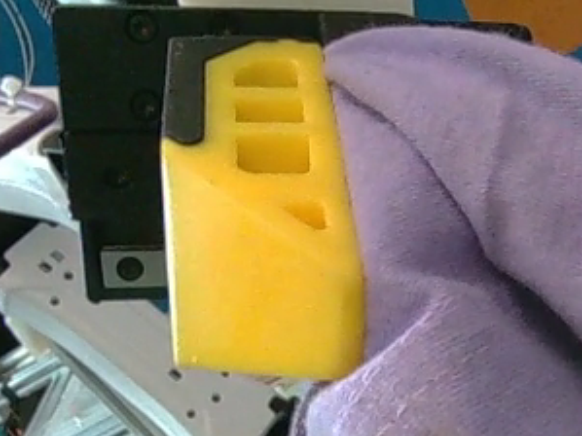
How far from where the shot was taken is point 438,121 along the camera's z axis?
9.9 centimetres

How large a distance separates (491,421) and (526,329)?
12 mm

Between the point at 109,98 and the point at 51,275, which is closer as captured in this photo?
the point at 109,98

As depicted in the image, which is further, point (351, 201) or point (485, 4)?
point (485, 4)

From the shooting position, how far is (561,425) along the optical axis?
84 millimetres

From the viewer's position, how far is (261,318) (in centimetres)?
9.5

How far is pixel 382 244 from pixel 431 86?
2.6cm

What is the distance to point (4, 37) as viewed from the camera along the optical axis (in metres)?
0.719

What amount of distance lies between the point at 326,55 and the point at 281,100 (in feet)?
0.045

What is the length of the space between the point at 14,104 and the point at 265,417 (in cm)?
23.6

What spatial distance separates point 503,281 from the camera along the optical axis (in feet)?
0.297

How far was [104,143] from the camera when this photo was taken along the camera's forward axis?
0.159m

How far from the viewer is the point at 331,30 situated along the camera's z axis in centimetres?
14.6

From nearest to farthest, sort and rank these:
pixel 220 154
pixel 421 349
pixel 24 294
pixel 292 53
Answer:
pixel 421 349
pixel 220 154
pixel 292 53
pixel 24 294

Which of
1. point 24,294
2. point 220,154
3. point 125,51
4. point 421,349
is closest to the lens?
point 421,349

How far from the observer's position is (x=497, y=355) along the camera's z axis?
8.4 centimetres

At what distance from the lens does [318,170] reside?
4.04 inches

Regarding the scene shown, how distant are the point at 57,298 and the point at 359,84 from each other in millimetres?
401

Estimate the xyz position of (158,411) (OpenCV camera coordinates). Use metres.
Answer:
(-0.081, 0.120, 0.474)

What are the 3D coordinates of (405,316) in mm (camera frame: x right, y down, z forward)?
(13, 11, 86)

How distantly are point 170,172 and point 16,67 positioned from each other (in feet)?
2.230

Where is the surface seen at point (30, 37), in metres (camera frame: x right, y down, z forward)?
(-0.230, -0.159, 0.717)

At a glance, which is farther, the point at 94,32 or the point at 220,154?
the point at 94,32
